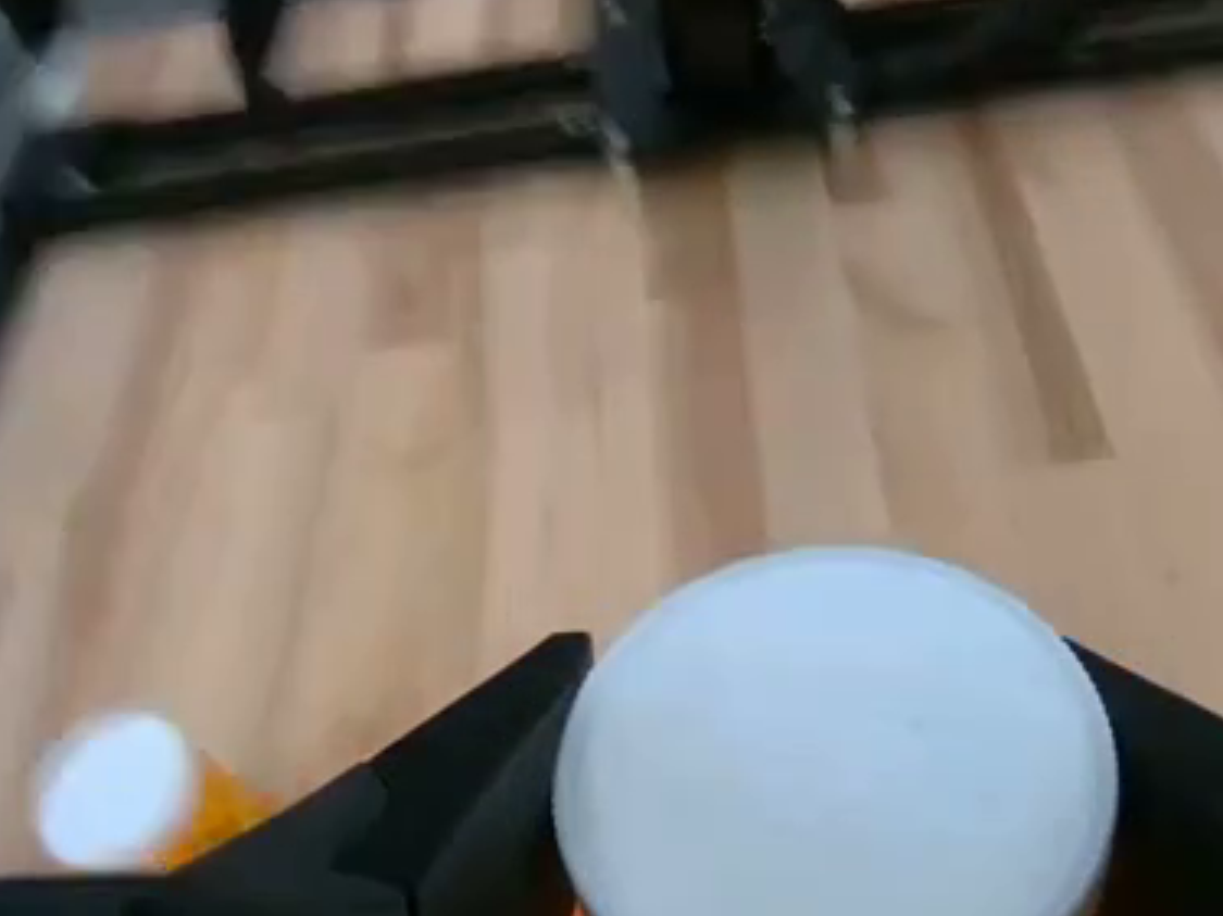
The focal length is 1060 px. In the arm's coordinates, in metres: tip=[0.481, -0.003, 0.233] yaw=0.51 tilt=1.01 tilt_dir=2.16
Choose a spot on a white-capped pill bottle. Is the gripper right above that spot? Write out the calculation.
White-capped pill bottle: at (836, 761)
Spot straight below the gripper: (819, 685)
Gap right in the image ≈ 0.001 m
Gap up in the image ≈ -0.018 m
Image right, in the arm's axes = (cos(yaw), sin(yaw)) = (cos(0.51), sin(0.51)) = (0.873, 0.488)
Image up, in the arm's axes = (-sin(yaw), cos(yaw)) = (-0.488, 0.873)
Move = gap right × image right + gap up × image up = 0.001 × (0.873, 0.488) + (-0.018) × (-0.488, 0.873) = (0.010, -0.015) m
Target = tip + move = (0.481, -0.003) + (0.010, -0.015) = (0.491, -0.018) m
Length of the move = √(0.010² + (-0.015)²) = 0.018 m
Lined up (within 0.02 m)? 0.018 < 0.02, so yes
